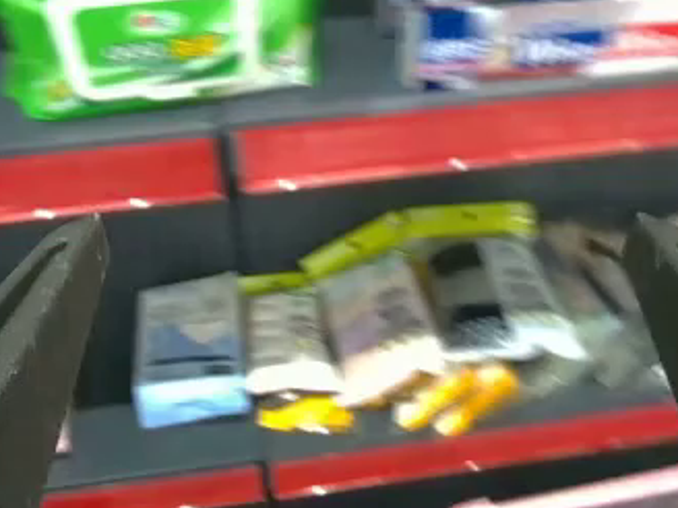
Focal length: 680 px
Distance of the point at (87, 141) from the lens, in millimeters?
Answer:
Maybe 418 millimeters.
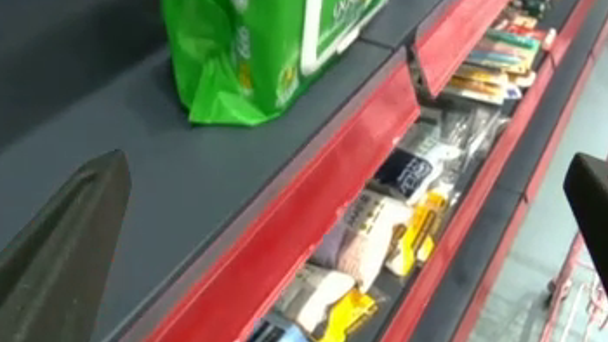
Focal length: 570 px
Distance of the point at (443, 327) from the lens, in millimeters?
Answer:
Maybe 1178 millimeters.
